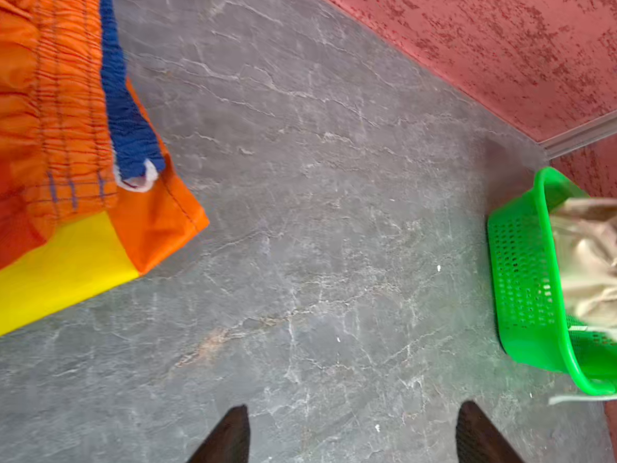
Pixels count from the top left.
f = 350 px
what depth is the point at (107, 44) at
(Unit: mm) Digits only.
214
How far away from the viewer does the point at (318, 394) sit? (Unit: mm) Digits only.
278
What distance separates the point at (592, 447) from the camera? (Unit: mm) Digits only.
515
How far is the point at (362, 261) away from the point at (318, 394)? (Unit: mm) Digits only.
118
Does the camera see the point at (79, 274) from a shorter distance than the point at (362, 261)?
yes
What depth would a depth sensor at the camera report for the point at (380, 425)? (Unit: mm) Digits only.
303
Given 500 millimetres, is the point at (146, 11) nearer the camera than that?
yes
